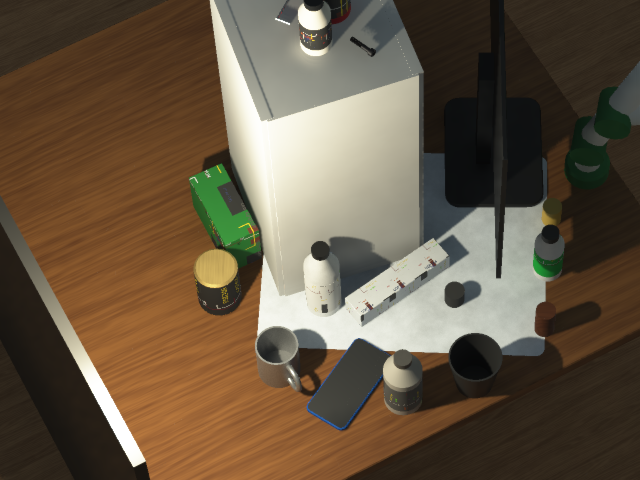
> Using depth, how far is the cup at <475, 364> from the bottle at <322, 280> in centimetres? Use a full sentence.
In the real scene, the cup at <475, 364> and the bottle at <322, 280> are separated by 30 cm, point to point.
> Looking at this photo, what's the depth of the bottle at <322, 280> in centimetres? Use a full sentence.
The distance between the lens and the bottle at <322, 280> is 412 cm.
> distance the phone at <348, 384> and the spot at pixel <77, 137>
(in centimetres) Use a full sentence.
Measured in 3D, the distance from the phone at <348, 384> to the spot at pixel <77, 137> is 69 cm.
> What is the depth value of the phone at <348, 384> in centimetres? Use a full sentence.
Relative to the camera, the phone at <348, 384> sits at a depth of 416 cm.
